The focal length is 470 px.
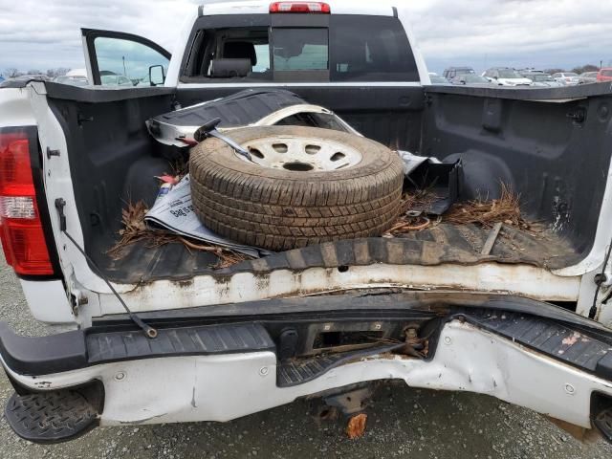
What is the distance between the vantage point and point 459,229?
7.00 feet

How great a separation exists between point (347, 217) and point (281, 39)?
8.45 ft

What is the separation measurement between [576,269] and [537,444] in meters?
1.08

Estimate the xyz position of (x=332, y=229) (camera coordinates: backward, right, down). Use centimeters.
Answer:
(-178, 10, 0)

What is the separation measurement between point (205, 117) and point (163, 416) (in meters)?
1.87

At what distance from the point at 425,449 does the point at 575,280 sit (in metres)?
1.09

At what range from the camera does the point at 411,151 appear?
148 inches

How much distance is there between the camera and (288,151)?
7.80 ft

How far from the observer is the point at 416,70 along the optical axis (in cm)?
380

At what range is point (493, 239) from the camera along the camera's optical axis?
1954mm

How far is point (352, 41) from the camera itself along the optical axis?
3.80 m

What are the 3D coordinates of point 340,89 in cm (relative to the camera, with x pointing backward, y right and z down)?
(-361, 27, -108)

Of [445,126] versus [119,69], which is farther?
[119,69]

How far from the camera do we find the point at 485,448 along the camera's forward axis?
7.35ft

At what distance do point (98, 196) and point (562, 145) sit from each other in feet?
6.36

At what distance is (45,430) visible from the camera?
4.67 ft

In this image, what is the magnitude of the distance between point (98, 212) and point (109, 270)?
29 centimetres

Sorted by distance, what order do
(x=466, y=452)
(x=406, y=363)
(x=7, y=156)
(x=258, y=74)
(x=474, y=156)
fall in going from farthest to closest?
(x=258, y=74)
(x=474, y=156)
(x=466, y=452)
(x=406, y=363)
(x=7, y=156)

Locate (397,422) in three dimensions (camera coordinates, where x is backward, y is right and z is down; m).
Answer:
(-2.42, 0.47, 0.99)

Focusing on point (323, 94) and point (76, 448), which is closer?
point (76, 448)

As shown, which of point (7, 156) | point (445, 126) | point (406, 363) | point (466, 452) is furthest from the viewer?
point (445, 126)

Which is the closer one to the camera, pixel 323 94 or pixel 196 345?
pixel 196 345

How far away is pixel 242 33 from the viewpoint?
160 inches
